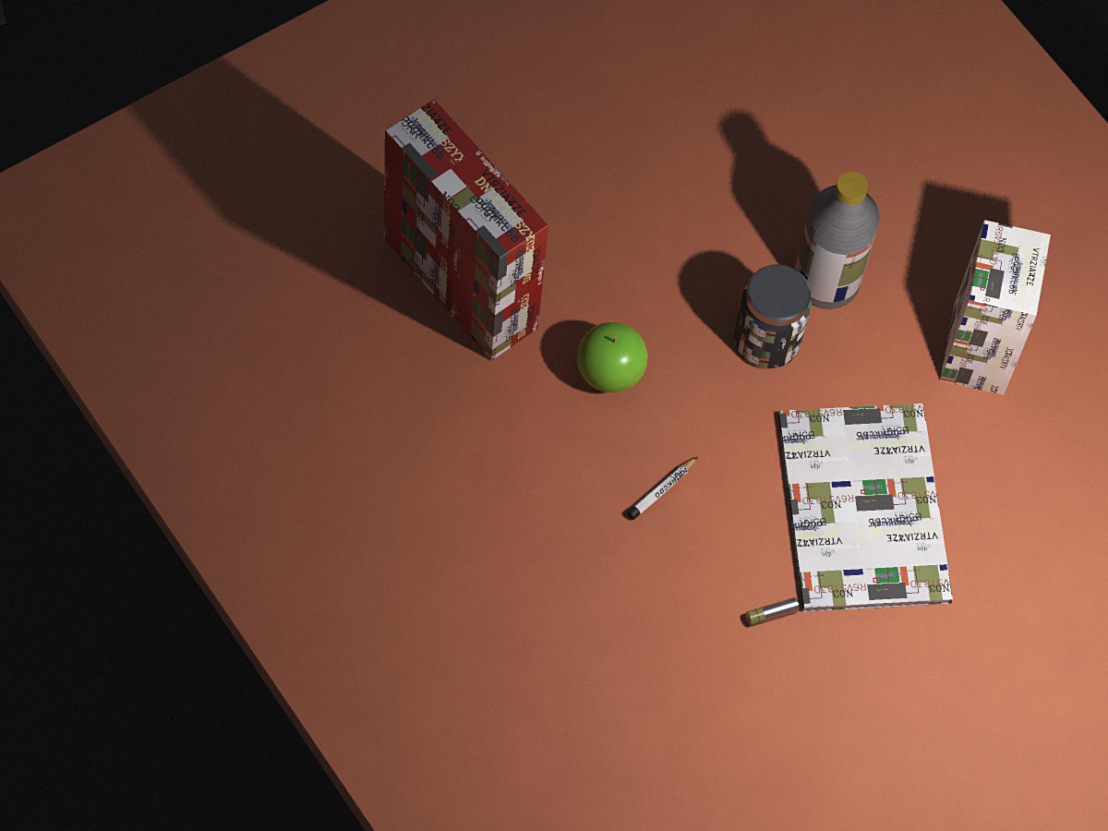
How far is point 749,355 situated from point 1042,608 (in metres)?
0.383

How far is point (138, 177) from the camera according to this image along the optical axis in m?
3.171

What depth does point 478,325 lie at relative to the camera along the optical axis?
3069mm

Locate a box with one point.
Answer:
[995,307]

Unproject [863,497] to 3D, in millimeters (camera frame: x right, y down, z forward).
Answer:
(304, 80, 3042)

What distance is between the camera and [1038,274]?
2.980 m

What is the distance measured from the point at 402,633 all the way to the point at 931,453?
560 millimetres

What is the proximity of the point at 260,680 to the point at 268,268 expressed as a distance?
730mm

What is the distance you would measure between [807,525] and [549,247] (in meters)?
0.399

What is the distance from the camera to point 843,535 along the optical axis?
9.915ft

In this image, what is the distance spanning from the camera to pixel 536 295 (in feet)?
10.000

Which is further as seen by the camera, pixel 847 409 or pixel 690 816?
pixel 847 409

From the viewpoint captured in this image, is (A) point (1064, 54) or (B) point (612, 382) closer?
(B) point (612, 382)

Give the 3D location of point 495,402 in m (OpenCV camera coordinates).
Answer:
(-0.058, -0.013, 3.079)

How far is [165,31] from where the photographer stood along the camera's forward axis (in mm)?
4092

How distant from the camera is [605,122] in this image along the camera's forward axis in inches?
127.22

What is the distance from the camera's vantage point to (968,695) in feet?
9.732

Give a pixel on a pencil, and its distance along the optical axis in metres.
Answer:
(660, 489), 3.035 metres

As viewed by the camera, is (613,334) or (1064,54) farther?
(1064,54)
